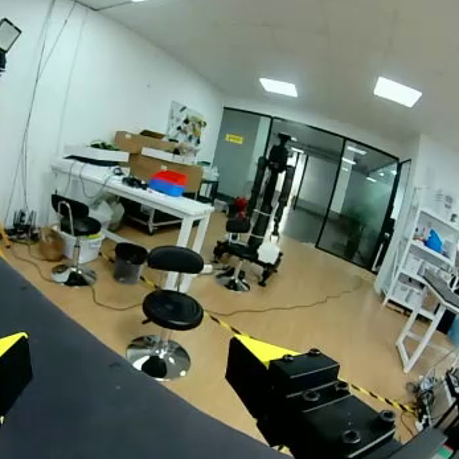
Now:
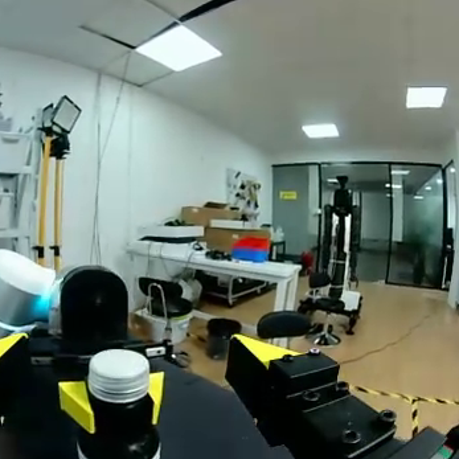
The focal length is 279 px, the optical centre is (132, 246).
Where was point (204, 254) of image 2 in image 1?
[121, 180]
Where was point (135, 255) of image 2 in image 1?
[59, 173]
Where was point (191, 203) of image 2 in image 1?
[127, 128]
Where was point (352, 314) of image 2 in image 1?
[267, 266]
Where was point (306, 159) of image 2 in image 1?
[260, 110]
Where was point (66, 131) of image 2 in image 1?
[4, 51]
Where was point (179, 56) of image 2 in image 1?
out of view
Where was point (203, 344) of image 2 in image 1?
[112, 266]
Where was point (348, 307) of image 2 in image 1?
[263, 259]
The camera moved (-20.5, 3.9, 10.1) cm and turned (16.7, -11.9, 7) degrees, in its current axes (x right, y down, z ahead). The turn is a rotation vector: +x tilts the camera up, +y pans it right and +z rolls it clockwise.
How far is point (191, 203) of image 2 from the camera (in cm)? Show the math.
Match in image 1: (127, 128)
Lens distortion: too large to triangulate
Depth ~ 340.0 cm
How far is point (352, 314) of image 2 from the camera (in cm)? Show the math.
Match in image 1: (267, 266)
Lens distortion: too large to triangulate
Depth ~ 202.6 cm
